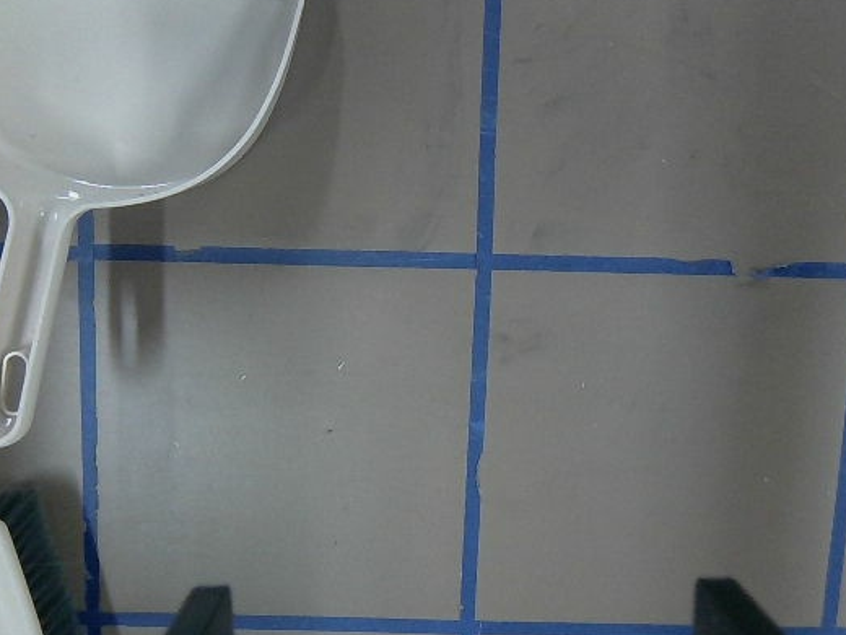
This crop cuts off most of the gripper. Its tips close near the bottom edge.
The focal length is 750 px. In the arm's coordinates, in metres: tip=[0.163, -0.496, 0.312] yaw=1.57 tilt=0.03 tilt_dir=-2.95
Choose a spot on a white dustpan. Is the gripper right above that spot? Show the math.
White dustpan: at (74, 74)
Spot straight below the gripper: (429, 388)
Gap right in the image ≈ -0.209 m
Gap up in the image ≈ 0.194 m
Image right, in the arm's axes = (cos(yaw), sin(yaw)) = (cos(1.57), sin(1.57)) = (0.001, 1.000)
Image up, in the arm's axes = (-sin(yaw), cos(yaw)) = (-1.000, 0.001)
Move = gap right × image right + gap up × image up = -0.209 × (0.001, 1.000) + 0.194 × (-1.000, 0.001) = (-0.194, -0.209) m
Target = tip + move = (0.163, -0.496) + (-0.194, -0.209) = (-0.031, -0.705) m
Length of the move = √((-0.194)² + (-0.209)²) = 0.285 m
Lined up (within 0.02 m)? 0.285 ≥ 0.02, so no
